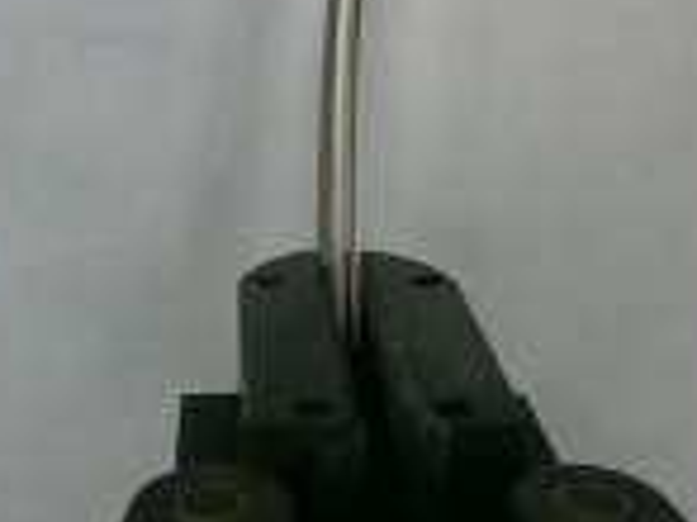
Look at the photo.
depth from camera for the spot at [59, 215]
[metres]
0.121m
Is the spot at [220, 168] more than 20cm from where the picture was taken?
no
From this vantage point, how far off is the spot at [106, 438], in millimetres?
123mm
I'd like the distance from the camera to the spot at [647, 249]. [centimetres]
13.4cm
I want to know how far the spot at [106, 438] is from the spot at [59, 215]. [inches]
1.1in
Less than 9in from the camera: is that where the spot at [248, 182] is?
yes
